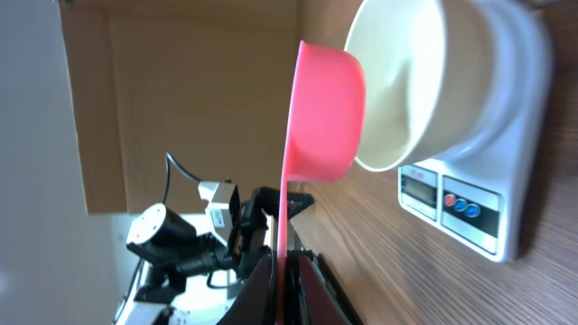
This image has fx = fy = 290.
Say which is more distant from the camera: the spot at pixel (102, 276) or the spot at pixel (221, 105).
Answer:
When the spot at pixel (102, 276) and the spot at pixel (221, 105) are compared by camera distance, the farther is the spot at pixel (102, 276).
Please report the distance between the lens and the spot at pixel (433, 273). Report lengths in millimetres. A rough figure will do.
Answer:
The depth at the spot at pixel (433, 273) is 336mm.
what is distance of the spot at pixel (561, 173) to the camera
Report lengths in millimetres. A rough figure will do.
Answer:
Along the camera's viewing axis, the spot at pixel (561, 173) is 206mm out.
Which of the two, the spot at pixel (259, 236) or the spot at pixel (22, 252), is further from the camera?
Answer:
Given the spot at pixel (259, 236) and the spot at pixel (22, 252), the farther one from the lens is the spot at pixel (22, 252).
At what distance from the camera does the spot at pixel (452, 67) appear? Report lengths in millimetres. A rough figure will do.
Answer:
The camera is separated from the spot at pixel (452, 67) by 186mm.
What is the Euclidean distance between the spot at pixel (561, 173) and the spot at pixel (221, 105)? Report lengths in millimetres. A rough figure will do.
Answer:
From the spot at pixel (561, 173) to the spot at pixel (221, 105) it is 928mm.
